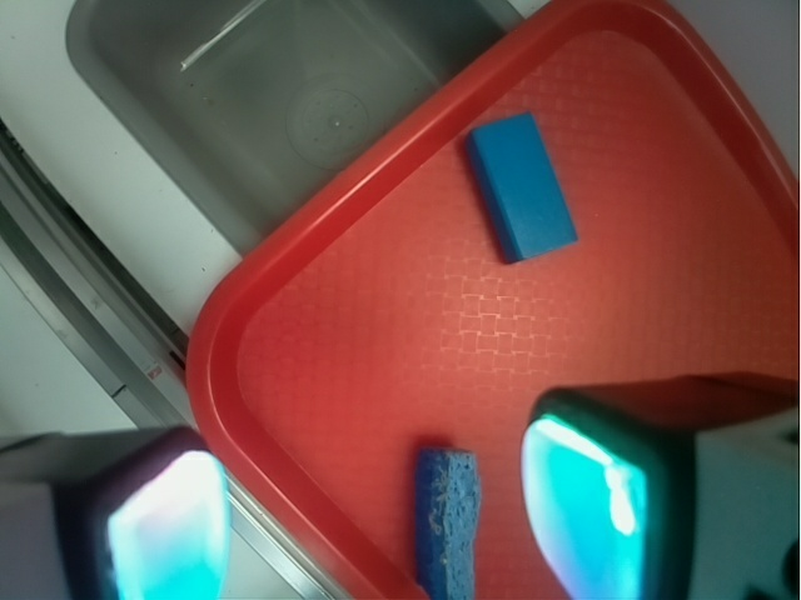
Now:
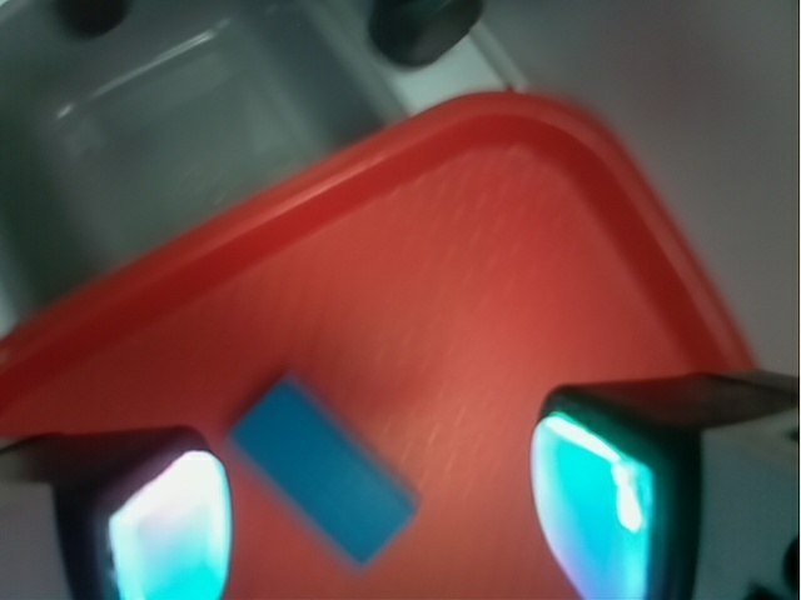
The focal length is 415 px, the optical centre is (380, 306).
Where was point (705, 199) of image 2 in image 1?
[765, 70]
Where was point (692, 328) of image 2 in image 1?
[772, 167]
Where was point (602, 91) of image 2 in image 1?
out of view
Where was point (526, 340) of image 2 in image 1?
[659, 190]
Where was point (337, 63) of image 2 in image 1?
out of view
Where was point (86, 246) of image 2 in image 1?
[331, 169]
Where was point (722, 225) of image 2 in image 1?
[780, 89]
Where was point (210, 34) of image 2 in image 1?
out of view
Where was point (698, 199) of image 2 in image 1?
[760, 70]
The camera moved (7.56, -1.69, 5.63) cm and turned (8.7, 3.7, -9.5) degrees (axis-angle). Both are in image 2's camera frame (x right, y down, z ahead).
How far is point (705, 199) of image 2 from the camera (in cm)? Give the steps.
Match in image 1: (765, 70)
Lens distortion: too large to triangulate
Depth by eye ≈ 17.6 cm
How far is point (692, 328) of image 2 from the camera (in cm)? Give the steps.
Match in image 1: (772, 167)
Lens distortion: too large to triangulate
Depth by eye ≈ 15.4 cm
